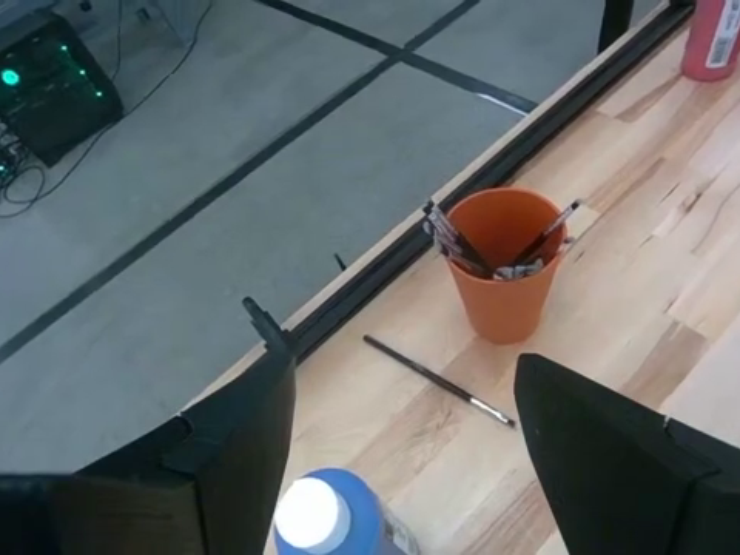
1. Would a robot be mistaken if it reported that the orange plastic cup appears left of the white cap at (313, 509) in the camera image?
Yes.
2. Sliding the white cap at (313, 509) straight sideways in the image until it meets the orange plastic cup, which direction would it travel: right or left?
Right.
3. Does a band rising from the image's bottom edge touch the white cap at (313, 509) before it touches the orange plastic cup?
Yes.
